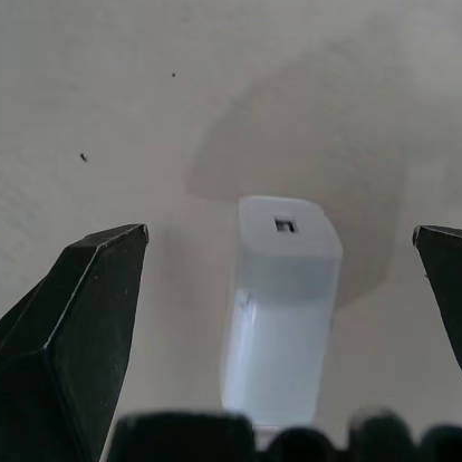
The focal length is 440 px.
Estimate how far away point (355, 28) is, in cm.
10.9
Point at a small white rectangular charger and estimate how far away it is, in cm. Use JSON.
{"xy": [279, 313], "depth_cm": 9.8}
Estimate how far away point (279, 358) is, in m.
0.101
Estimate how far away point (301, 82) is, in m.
0.112
